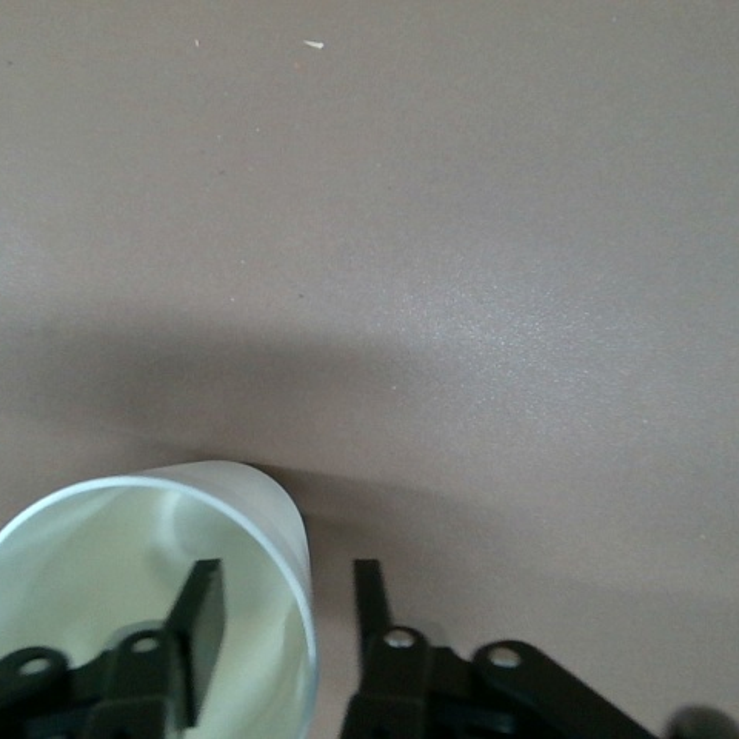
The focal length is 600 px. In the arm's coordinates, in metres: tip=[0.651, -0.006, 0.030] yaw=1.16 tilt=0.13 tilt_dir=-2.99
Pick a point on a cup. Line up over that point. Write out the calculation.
Cup: at (122, 593)
Where the gripper would land: (297, 555)
Offset right in the image ≈ -0.052 m
Offset up in the image ≈ -0.006 m
Image right, in the arm's axes = (cos(yaw), sin(yaw)) = (cos(1.16), sin(1.16)) = (0.399, 0.917)
Image up, in the arm's axes = (-sin(yaw), cos(yaw)) = (-0.917, 0.399)
Move = offset right × image right + offset up × image up = -0.052 × (0.399, 0.917) + (-0.006) × (-0.917, 0.399) = (-0.015, -0.050) m
Target = tip + move = (0.651, -0.006) + (-0.015, -0.050) = (0.636, -0.056) m
Length of the move = √((-0.015)² + (-0.050)²) = 0.052 m
Lined up before moving (within 0.02 m)? 0.052 ≥ 0.02, so no
